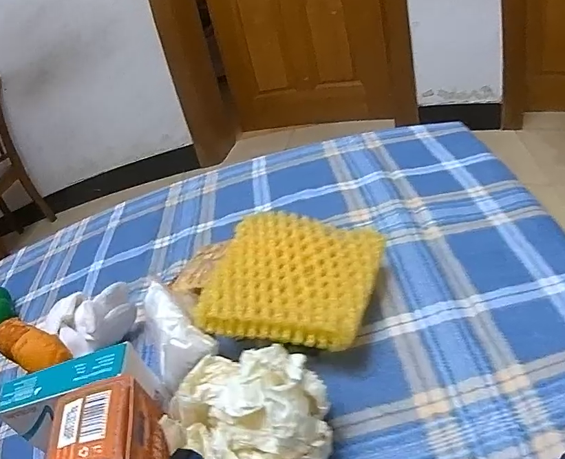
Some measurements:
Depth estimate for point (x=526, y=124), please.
162.1cm.
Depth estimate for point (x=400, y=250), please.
24.2cm.
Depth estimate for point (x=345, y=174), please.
34.4cm.
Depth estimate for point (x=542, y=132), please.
154.1cm.
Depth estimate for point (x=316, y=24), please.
176.9cm.
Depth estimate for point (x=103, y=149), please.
200.5cm.
